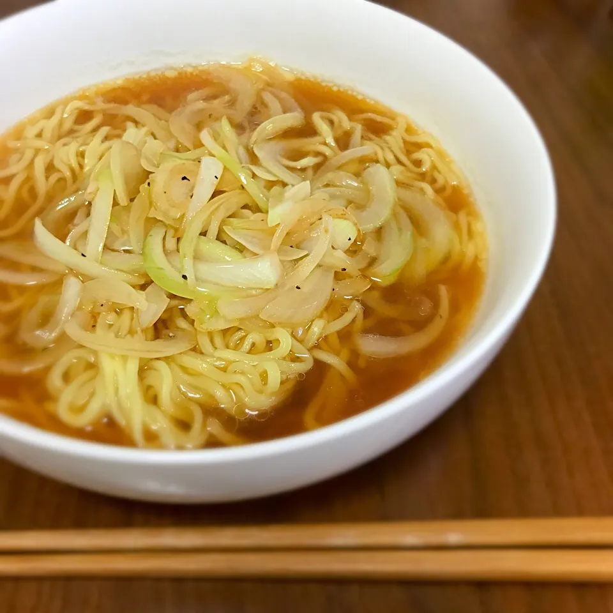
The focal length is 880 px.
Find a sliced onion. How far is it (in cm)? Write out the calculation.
Location: (129, 343)
Edges: (66, 332), (192, 347)
Size in the image = √((192 − 66)² + (347 − 332)²) = 127 px
Physical size ≈ 4.6 cm
Distance = focal length × physical size / size in the image = 880 × 4.6 / 127 = 31.9 cm
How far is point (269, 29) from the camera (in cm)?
41.5
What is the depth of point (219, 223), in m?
0.34
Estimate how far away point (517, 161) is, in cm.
33.2
